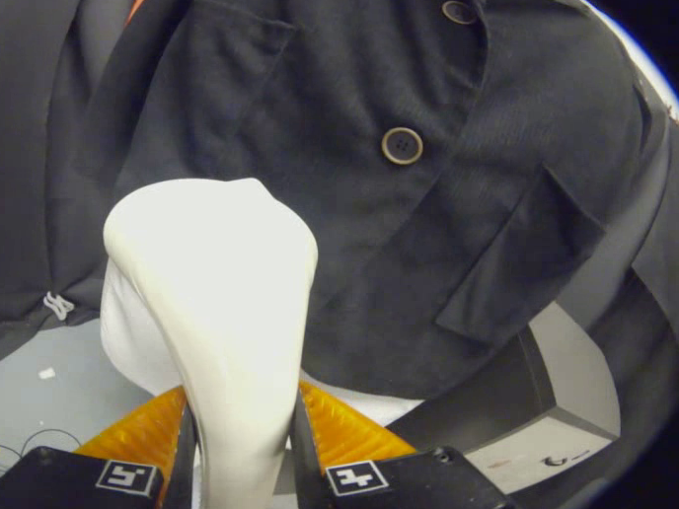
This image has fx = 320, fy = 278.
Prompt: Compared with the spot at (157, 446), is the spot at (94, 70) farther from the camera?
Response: yes

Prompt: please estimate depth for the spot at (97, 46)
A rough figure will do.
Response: roughly 0.41 m

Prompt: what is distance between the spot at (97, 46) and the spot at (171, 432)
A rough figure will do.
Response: roughly 0.85 m

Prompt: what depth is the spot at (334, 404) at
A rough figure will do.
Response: roughly 0.12 m

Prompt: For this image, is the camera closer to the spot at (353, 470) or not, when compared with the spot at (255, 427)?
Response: yes

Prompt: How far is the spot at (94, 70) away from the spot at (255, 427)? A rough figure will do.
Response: roughly 0.84 m

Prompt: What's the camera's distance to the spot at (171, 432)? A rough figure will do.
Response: roughly 0.08 m

